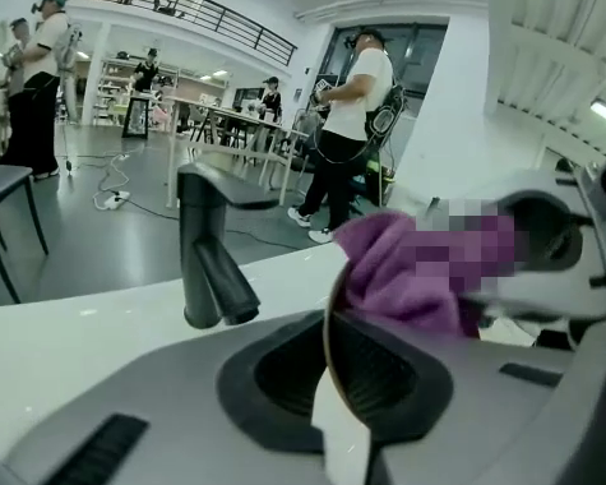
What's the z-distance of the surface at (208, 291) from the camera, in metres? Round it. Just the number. 0.19
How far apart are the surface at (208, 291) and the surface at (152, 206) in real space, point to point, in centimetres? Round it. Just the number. 139
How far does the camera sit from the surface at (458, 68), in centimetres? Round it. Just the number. 177
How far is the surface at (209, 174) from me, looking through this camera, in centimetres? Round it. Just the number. 12
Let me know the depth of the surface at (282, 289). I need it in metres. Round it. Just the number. 0.29
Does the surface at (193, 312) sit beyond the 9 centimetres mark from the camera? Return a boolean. true
